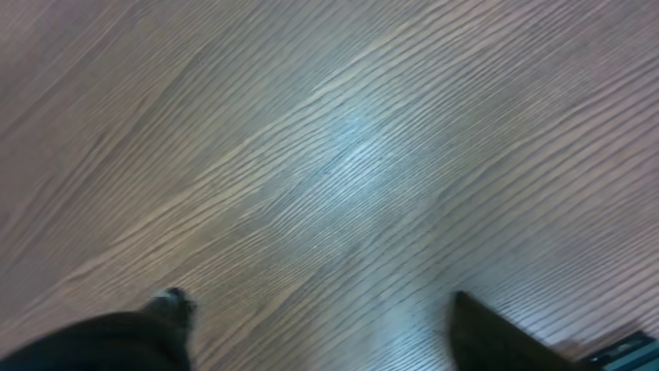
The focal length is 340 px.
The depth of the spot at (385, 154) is 35 centimetres.
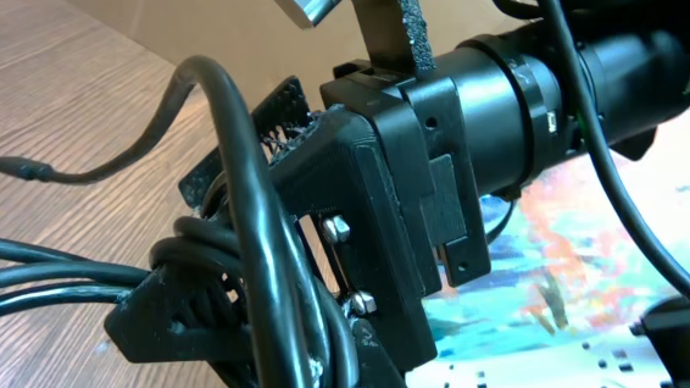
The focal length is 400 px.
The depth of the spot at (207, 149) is 67 centimetres.
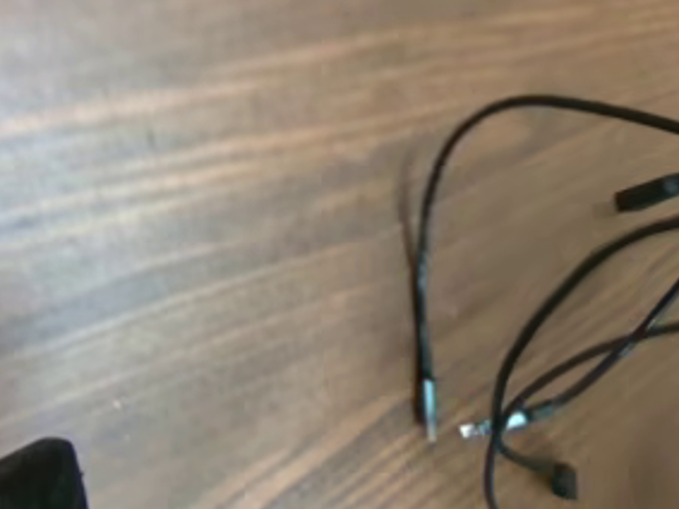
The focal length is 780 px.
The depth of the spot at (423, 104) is 38 centimetres.
